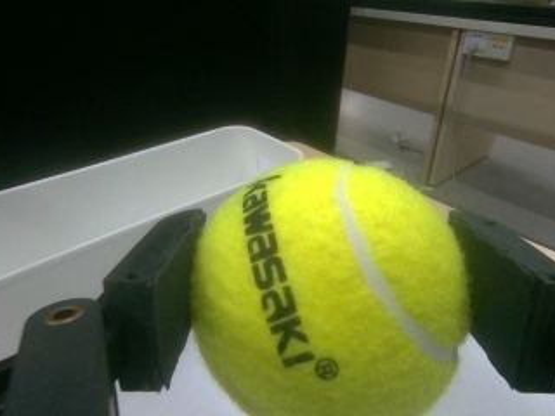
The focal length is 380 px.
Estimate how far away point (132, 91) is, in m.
1.04
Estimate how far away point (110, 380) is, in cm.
5.2
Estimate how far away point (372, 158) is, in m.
2.15
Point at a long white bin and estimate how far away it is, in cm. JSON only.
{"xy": [25, 247], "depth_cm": 26.0}
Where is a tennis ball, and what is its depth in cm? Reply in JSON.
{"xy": [330, 305], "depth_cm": 6.8}
